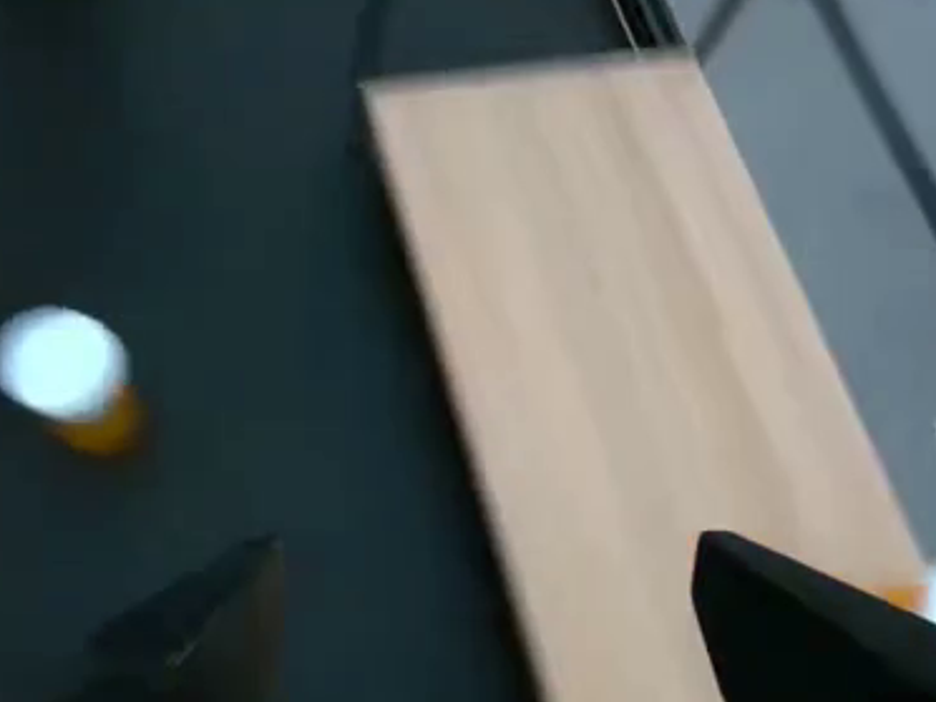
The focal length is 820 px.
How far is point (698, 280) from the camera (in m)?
0.417
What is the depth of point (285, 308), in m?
0.429
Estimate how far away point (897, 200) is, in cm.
162.9
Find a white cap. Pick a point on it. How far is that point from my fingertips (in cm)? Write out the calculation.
Where the fingertips would meet: at (487, 563), depth ≈ 10.9 cm
White cap: at (56, 348), depth ≈ 33.5 cm
Forward = object depth − fingertip depth = 33.5 − 10.9 = 22.6 cm
Right of the fingertips ≈ -15.5 cm
Down from the fingertips ≈ -5.0 cm
Straight-line distance = √(forward² + right² + down²) = √(22.6² + (-15.5)² + (-5.0)²) = 27.9 cm
